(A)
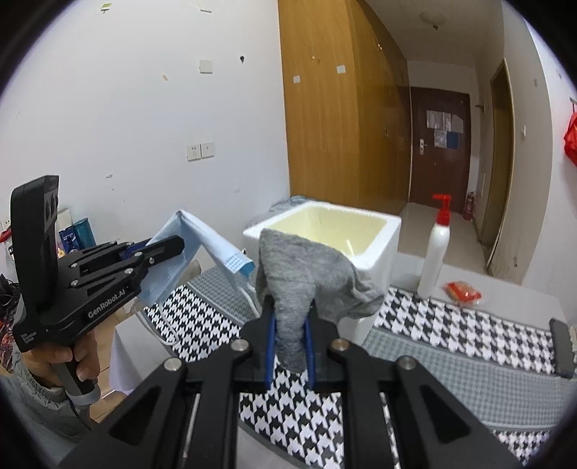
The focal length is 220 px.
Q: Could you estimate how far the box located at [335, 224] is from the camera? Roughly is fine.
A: 0.4 m.
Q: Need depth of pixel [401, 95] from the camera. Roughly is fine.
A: 2.1 m.
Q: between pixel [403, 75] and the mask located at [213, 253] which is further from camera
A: Pixel [403, 75].
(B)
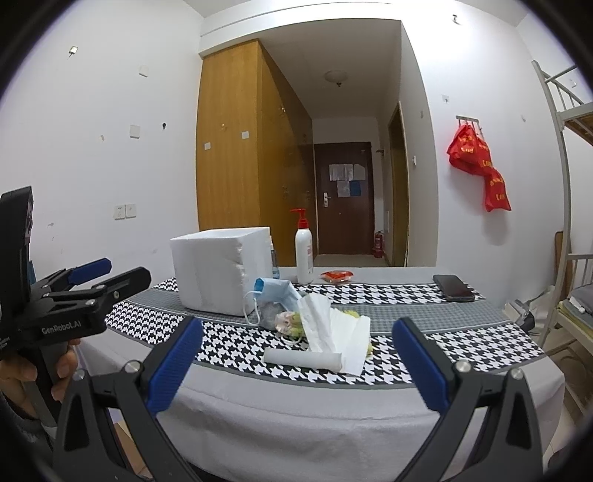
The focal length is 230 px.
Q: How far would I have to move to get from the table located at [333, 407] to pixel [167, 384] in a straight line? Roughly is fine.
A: 0.2 m.
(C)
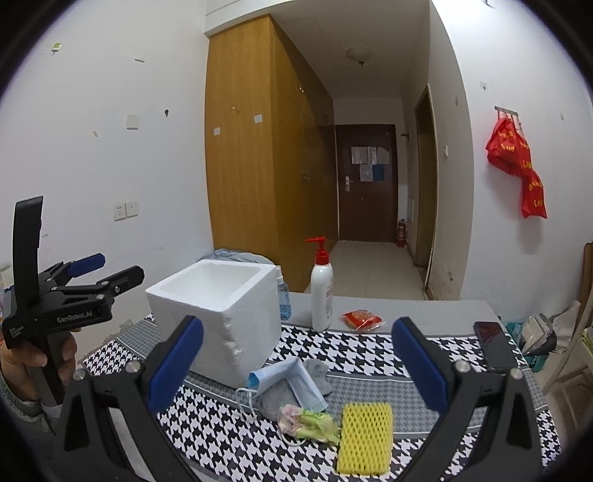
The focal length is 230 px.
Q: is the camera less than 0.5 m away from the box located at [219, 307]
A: Yes.
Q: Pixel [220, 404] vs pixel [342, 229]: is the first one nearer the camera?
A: Yes.
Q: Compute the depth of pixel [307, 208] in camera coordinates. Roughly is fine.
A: 2.2 m.
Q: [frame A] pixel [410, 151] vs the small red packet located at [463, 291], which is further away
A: Pixel [410, 151].
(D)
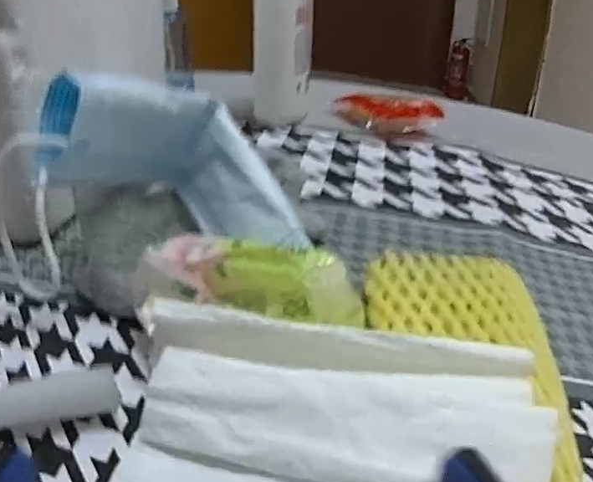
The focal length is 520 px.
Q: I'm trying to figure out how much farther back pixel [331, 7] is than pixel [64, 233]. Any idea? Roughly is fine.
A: 3.3 m.
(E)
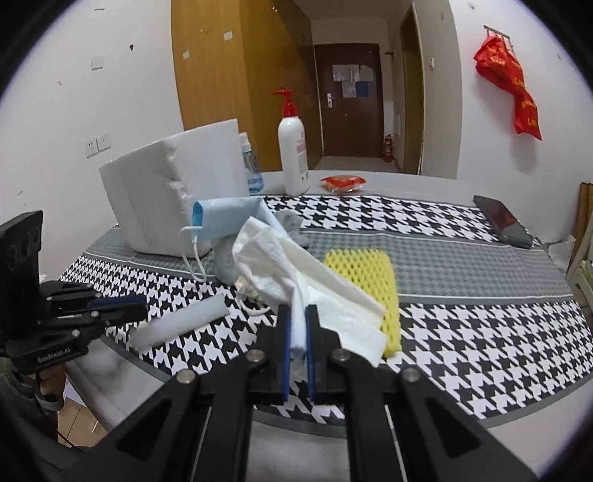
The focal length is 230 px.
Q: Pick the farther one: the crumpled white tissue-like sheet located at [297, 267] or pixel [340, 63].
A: Pixel [340, 63].
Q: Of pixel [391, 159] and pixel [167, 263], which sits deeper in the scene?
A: Pixel [391, 159].
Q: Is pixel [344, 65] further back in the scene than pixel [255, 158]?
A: Yes.
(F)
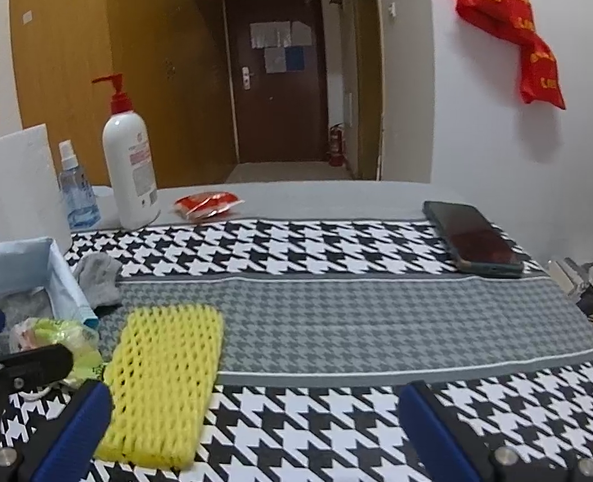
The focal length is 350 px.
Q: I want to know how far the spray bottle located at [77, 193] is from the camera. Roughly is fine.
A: 0.4 m.
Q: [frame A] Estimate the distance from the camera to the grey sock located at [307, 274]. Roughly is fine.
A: 0.1 m.
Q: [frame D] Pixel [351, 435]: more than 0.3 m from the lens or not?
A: No.
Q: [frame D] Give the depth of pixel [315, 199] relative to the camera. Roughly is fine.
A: 0.3 m.
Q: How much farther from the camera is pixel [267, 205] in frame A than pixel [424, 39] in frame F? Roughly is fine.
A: 0.5 m.
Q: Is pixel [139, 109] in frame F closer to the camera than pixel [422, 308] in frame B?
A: No.
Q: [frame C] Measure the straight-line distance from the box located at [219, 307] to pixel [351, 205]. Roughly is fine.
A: 3.8 m.
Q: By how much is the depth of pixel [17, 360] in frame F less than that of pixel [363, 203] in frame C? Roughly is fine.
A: 3.6 m.
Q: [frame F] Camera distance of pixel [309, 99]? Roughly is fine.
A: 3.6 m.
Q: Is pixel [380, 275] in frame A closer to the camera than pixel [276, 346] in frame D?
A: No.
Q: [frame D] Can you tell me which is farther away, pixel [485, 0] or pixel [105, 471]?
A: Pixel [485, 0].
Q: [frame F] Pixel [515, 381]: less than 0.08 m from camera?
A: No.
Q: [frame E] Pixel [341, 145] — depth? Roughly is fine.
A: 3.5 m.
